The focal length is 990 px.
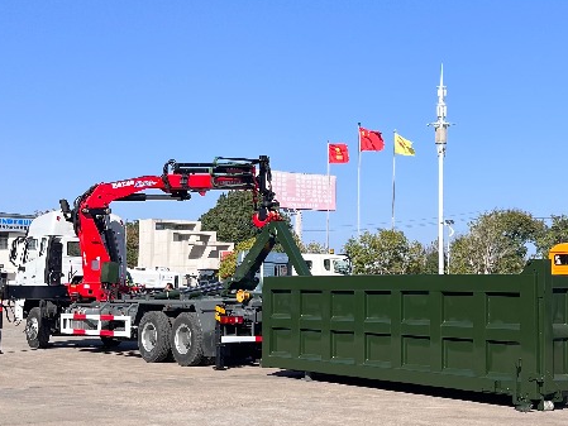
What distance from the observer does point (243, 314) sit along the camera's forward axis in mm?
19741

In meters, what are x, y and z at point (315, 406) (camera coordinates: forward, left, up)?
(13.71, -0.44, -2.69)

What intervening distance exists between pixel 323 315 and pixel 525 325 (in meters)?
4.27

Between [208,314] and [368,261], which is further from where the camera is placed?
[368,261]

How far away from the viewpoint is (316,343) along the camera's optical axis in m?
16.9

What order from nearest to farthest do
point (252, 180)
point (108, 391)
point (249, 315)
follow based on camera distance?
point (108, 391) → point (249, 315) → point (252, 180)

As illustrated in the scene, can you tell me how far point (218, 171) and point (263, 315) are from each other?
258 inches

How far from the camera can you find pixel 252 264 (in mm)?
21981

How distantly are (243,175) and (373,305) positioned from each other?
27.8 feet

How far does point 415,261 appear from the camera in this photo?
5955 centimetres

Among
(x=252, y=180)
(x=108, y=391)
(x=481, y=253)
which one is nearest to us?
(x=108, y=391)

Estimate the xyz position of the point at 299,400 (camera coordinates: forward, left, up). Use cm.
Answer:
(1443, -22, -273)

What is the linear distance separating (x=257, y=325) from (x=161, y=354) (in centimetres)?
248

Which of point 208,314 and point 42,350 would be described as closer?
point 208,314

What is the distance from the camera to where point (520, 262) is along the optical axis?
71608 millimetres

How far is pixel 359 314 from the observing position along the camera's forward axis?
16.0 meters

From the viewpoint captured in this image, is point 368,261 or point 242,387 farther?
point 368,261

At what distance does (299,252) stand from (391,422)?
8984 mm

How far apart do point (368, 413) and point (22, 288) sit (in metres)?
15.7

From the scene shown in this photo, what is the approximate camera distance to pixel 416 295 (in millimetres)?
14991

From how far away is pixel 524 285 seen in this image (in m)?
13.5

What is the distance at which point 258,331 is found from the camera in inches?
778

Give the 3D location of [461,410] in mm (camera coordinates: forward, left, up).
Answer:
(13423, -2413, -2688)
